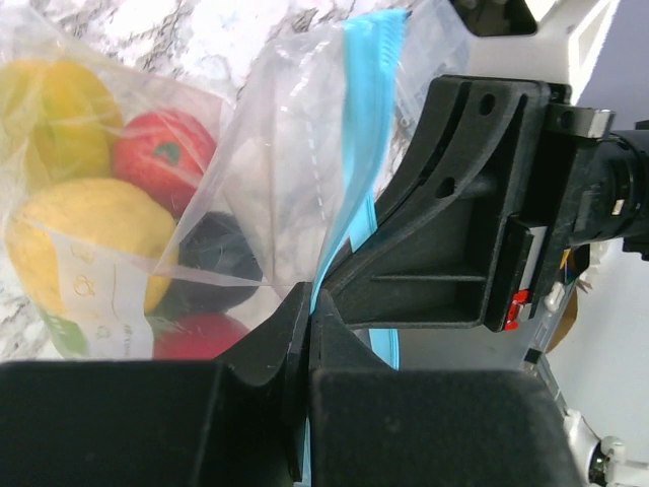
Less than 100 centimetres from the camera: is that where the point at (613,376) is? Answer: no
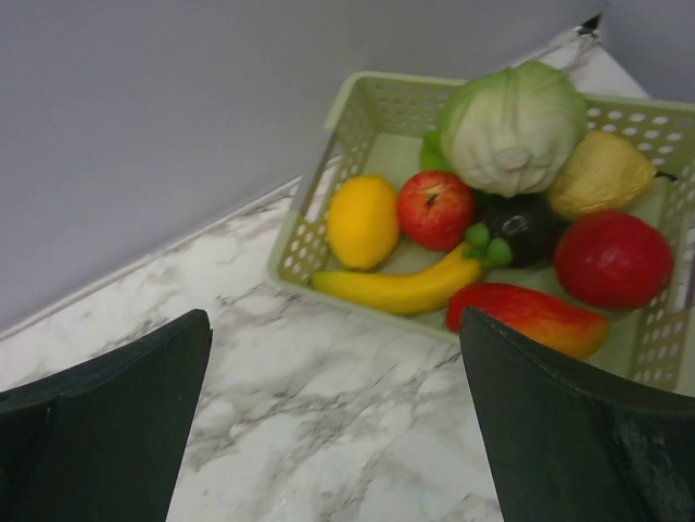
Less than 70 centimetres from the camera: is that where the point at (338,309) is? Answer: yes
